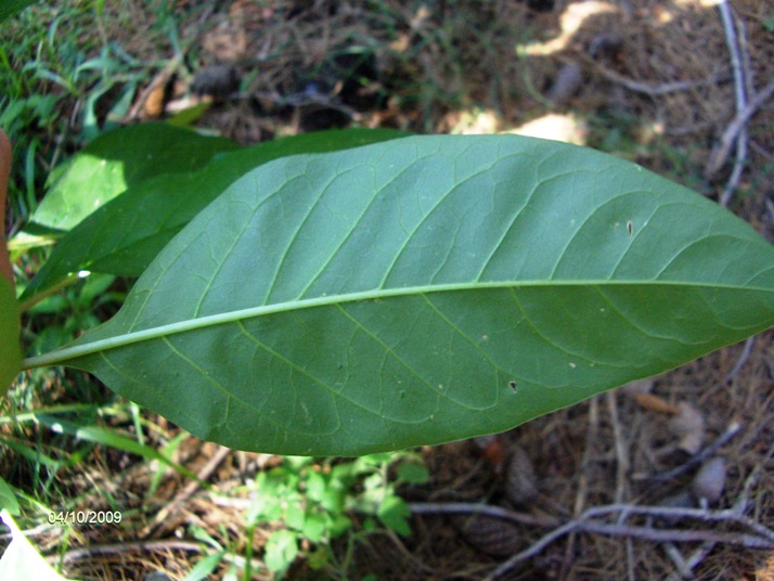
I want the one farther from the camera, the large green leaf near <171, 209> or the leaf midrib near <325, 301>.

large green leaf

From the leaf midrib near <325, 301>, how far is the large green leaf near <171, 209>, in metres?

0.075

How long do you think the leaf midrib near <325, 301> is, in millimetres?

189

